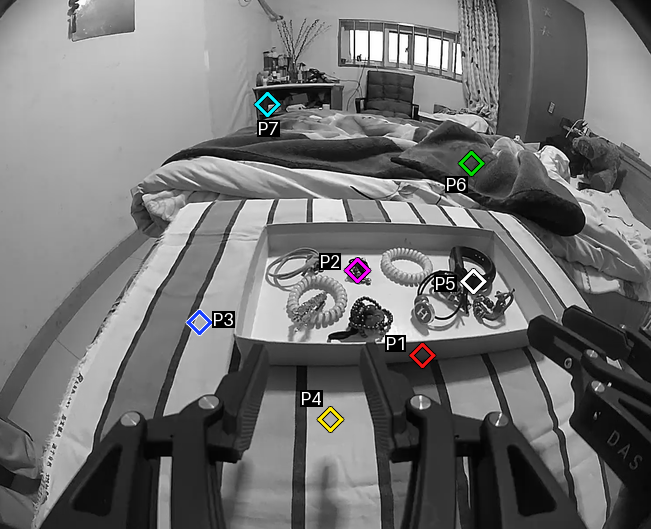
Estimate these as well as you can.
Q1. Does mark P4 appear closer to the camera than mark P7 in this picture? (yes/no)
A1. Yes.

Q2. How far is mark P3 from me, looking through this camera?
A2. Around 21.8 cm.

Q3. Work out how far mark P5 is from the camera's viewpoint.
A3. Around 24.4 cm.

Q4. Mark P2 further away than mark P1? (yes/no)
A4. Yes.

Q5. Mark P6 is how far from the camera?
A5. Around 60.6 cm.

